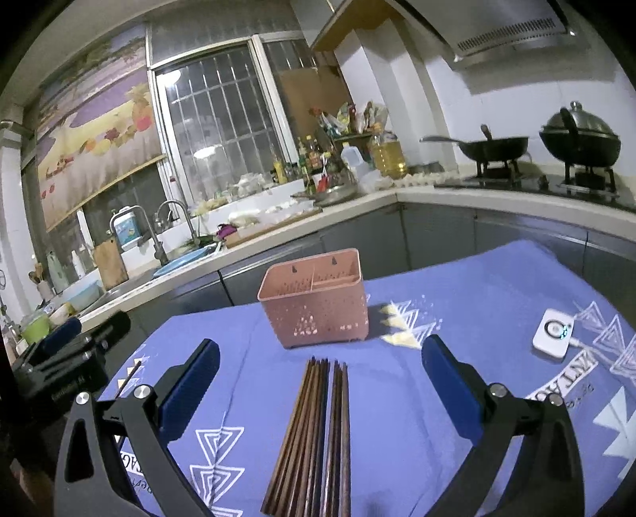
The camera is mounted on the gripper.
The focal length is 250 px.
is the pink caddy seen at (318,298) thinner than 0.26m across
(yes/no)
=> yes
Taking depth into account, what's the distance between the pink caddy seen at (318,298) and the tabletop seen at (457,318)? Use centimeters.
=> 22.7cm
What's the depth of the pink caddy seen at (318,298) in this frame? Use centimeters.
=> 35.2cm
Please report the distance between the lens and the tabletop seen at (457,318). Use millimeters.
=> 345mm
